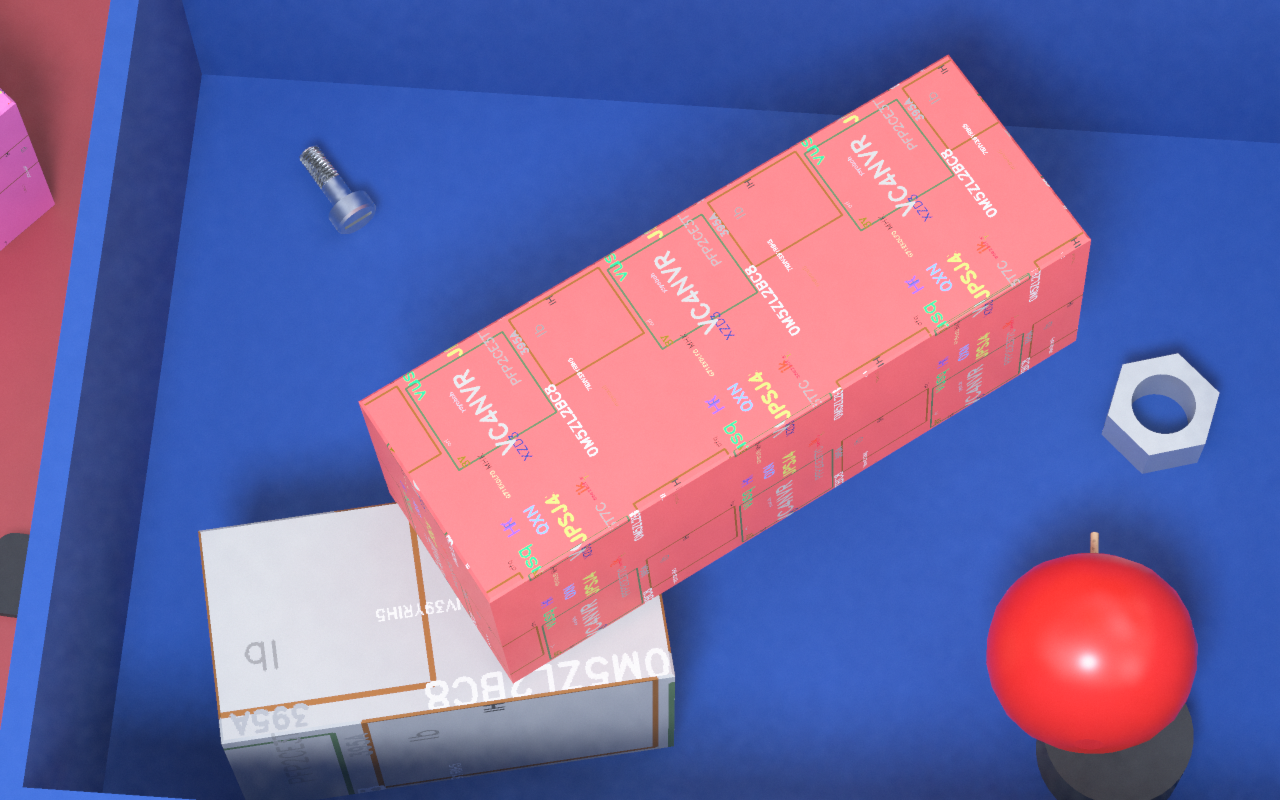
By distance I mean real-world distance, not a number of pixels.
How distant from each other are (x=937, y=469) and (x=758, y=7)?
0.160 meters

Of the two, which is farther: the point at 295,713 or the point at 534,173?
the point at 534,173

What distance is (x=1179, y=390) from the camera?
1.084 meters

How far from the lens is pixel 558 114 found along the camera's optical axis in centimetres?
113.3

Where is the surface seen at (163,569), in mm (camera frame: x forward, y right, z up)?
(1072, -152, -54)

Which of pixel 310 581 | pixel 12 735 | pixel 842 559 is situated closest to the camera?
pixel 12 735

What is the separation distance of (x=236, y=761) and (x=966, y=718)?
230mm

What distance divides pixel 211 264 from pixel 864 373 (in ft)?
0.898

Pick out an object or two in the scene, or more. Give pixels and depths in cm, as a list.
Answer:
- box (400, 667): 98.2 cm

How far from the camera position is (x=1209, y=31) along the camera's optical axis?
1.059 m

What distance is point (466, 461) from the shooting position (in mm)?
931

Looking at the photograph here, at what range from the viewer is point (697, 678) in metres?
1.058

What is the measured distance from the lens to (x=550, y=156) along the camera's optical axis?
1.127 metres

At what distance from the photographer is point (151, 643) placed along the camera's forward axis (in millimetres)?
1063

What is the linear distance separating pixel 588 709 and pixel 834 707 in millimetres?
95

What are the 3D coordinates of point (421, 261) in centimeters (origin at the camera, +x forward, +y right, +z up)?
(111.2, -7.3, 4.6)

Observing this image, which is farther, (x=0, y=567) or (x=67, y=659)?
(x=0, y=567)

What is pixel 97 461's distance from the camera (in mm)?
1001
